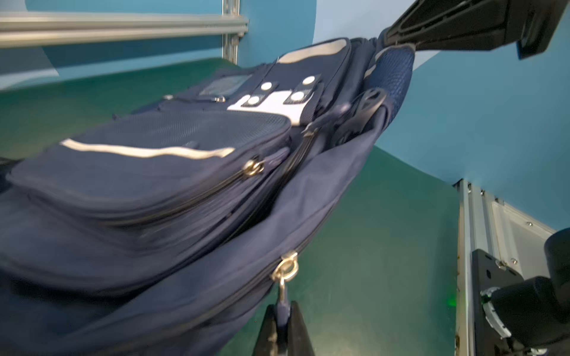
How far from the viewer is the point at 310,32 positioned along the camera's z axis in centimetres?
46.9

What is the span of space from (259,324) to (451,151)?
481mm

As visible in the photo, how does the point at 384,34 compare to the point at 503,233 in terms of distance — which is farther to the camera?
the point at 503,233

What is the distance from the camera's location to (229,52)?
0.575 m

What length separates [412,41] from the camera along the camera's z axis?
17.3 centimetres

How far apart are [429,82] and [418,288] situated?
359 mm

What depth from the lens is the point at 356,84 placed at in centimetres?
17.4

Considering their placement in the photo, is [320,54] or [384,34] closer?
[384,34]

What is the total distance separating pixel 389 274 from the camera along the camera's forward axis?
0.252m

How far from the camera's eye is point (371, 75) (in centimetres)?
17.1

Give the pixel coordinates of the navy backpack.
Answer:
(154, 185)

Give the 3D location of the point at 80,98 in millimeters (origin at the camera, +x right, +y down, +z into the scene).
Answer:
(-318, -129, 313)

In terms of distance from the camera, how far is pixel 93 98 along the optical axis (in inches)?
12.52

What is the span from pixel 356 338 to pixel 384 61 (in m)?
0.247

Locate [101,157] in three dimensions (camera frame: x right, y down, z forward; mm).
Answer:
(-118, -17, 129)

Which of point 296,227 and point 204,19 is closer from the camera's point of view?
point 296,227

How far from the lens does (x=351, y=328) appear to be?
0.205 m

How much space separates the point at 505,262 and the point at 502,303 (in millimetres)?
106
